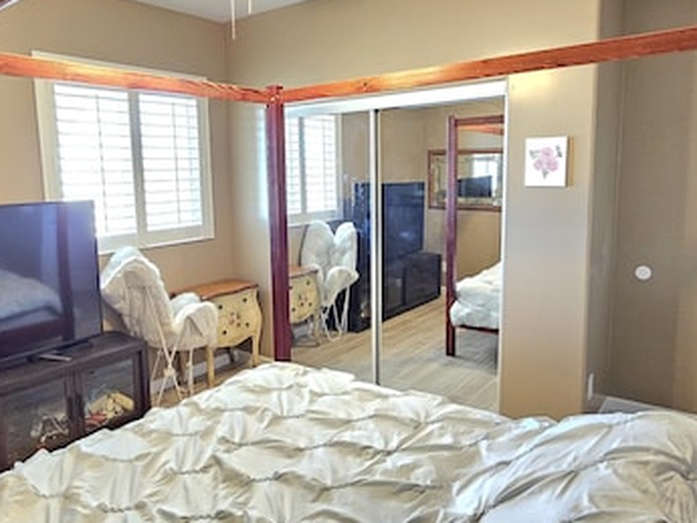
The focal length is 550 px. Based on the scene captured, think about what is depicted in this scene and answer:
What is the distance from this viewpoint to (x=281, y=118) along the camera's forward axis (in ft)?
8.26

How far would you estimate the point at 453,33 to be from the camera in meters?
3.18

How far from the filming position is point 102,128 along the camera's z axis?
133 inches

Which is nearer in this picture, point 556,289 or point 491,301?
point 556,289

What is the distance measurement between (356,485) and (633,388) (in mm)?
2546

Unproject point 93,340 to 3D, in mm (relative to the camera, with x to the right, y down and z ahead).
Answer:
(-1531, 470, 3223)

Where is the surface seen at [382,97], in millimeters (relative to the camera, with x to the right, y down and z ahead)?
(204, -1023, 3428)

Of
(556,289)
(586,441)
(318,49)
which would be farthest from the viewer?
(318,49)

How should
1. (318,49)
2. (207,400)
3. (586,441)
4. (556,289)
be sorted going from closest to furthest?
(586,441) → (207,400) → (556,289) → (318,49)

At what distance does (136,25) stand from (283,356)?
2450 millimetres

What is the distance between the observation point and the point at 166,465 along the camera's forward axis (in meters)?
1.62

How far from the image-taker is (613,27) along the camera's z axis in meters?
3.01

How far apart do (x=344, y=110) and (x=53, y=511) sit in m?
2.99

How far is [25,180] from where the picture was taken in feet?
10.00

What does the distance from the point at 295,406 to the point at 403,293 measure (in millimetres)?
2107

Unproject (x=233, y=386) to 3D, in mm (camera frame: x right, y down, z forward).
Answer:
(-461, 493, 2166)

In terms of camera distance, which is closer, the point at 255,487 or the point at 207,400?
the point at 255,487

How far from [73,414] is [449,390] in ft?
7.59

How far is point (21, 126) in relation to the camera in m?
3.00

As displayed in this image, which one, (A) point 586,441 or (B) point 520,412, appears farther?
(B) point 520,412

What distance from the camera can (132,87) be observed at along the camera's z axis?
1.97 metres

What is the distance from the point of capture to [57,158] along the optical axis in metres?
3.17

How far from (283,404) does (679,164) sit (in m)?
2.56
